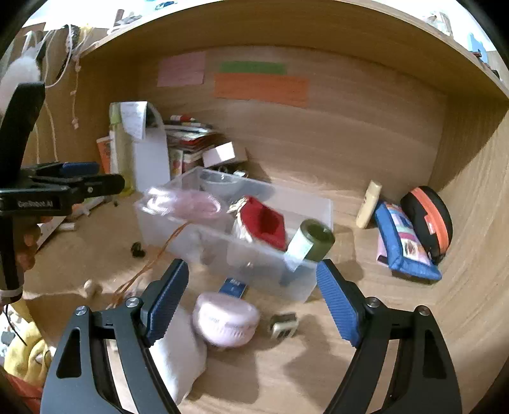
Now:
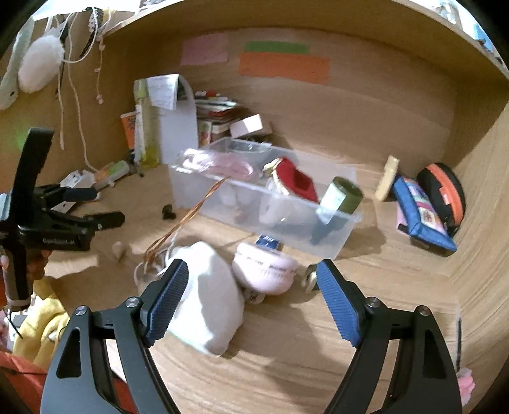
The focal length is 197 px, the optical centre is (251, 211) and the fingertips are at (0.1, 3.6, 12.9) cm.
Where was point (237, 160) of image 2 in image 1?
[202, 200]
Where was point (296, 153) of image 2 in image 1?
[270, 183]
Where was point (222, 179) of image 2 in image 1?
[184, 223]
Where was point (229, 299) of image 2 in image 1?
[191, 346]
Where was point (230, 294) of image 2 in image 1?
[191, 342]
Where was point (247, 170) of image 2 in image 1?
[215, 207]
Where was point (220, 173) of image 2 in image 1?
[183, 217]
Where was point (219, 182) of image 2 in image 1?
[181, 226]
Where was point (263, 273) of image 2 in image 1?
[219, 330]
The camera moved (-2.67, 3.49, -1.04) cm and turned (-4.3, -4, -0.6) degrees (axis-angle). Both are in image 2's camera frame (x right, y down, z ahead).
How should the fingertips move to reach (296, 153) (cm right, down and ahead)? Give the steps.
Match in image 1: (270, 183)
Lens distortion: too large to triangulate
Depth: about 33.2 cm
Right of the camera: about 8.1 cm
Down from the camera: about -10.4 cm
From the fingertips = (right, down, depth) - fingertips = (8.1, -10.4, 33.2) - (0.1, 3.6, 12.9) = (8.0, -14.0, 20.3) cm
If I closed now, would that point be between the fingertips? no
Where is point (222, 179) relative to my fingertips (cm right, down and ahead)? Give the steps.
Match in image 1: (184, 223)
Lens distortion: small
With the camera's turn undone = (184, 223) rotated by (4.3, 4, 0.6) degrees = (199, 207)
Shift in y = 207 - 179 = 28 px
Pixels from centre = 207 - 211 = -4 px
Depth = (focal length * move down - pixels from centre * move ahead) / shift = (197 * 3.49 - (-4) * (-1.04)) / 28 = (687.53 - 4.16) / 28 = 683.37 / 28 = 24.4 cm
Right of the camera: about -3.7 cm
Down from the camera: about -4.1 cm
From the fingertips = (right, down, depth) - fingertips = (-3.7, -4.1, 24.4) - (0.1, 3.6, 12.9) = (-3.8, -7.7, 11.5) cm
If I closed now, would that point be between the fingertips? no
